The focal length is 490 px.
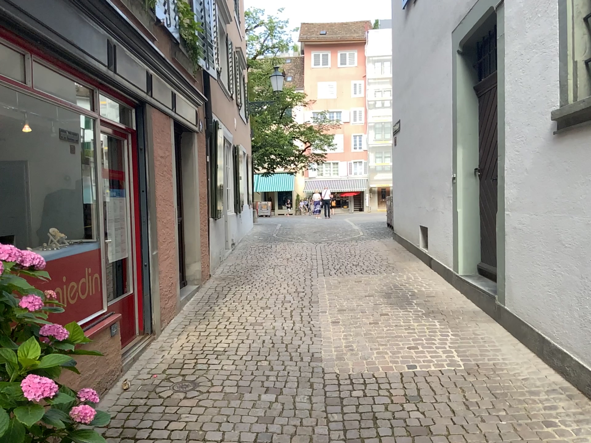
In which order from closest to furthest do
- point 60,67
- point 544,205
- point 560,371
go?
1. point 60,67
2. point 560,371
3. point 544,205

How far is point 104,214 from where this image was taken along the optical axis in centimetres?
367

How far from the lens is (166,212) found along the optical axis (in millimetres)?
4895

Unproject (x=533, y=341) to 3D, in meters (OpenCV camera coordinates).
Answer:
(1.91, 0.94, 3.88)

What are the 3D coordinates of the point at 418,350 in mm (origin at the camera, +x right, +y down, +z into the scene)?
(1041, 1056, 4020)

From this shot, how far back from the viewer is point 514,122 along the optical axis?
13.8ft

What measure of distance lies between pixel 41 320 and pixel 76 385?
38.3 inches

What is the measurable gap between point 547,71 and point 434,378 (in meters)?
2.39

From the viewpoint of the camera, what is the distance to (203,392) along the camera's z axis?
3330mm

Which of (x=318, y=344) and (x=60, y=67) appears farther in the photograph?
(x=318, y=344)

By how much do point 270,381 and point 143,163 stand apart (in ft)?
7.32

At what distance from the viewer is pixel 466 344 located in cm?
410

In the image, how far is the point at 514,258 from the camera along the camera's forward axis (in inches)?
168

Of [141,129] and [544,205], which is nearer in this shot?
[544,205]

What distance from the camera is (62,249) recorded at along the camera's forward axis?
3.31m

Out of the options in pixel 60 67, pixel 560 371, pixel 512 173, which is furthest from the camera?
pixel 512 173

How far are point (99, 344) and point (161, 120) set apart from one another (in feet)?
7.98

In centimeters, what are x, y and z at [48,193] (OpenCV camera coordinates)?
(-222, -26, 450)

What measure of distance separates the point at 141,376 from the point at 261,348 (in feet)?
3.43

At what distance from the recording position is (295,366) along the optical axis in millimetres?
3787

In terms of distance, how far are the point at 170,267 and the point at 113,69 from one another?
2.09m

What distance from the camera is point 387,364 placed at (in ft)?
12.4
